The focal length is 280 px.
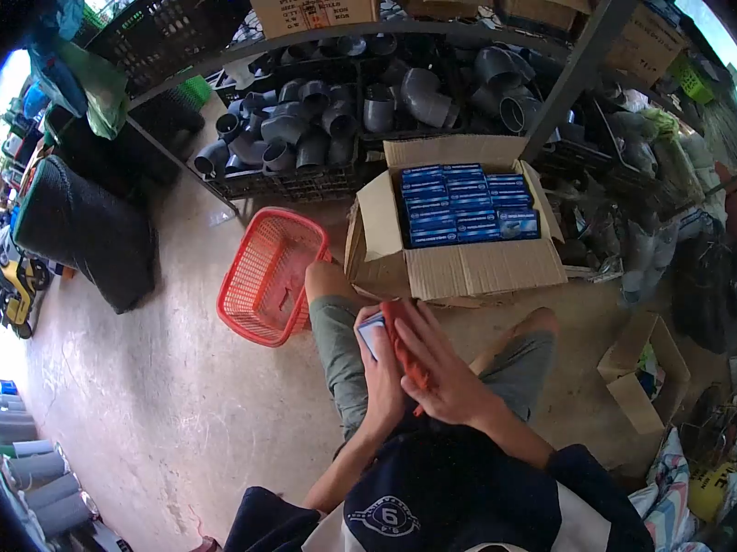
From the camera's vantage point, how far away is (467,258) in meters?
0.535

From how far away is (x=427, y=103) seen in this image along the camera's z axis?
0.756m

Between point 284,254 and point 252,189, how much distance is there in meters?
0.315

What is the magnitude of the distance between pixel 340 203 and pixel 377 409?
2.866 feet

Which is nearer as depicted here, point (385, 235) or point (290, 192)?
point (385, 235)

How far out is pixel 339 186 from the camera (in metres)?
0.966

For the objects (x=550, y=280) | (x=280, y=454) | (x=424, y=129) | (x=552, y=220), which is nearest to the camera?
(x=550, y=280)

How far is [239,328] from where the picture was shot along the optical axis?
87.5 centimetres

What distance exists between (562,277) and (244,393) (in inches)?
46.60

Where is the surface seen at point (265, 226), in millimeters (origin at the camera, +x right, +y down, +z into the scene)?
(-395, -191, 1024)

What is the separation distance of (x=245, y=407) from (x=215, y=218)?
2.975 ft

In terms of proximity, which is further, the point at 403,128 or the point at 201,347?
the point at 201,347

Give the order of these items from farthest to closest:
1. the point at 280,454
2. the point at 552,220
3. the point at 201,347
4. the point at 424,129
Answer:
the point at 201,347 → the point at 280,454 → the point at 424,129 → the point at 552,220

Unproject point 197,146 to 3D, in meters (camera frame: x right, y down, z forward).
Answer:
(-1.060, -0.800, 1.378)

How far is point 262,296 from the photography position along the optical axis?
1.113 metres

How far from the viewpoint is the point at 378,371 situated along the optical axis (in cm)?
32.3

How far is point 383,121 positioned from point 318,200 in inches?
15.36

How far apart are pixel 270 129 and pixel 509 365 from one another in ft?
3.322

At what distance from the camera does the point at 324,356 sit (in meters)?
0.545

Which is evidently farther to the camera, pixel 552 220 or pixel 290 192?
pixel 290 192

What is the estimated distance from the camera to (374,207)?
658 millimetres

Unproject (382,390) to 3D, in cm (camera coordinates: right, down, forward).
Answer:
(1.6, 13.7, 31.8)

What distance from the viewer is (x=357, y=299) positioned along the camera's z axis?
1.890 ft
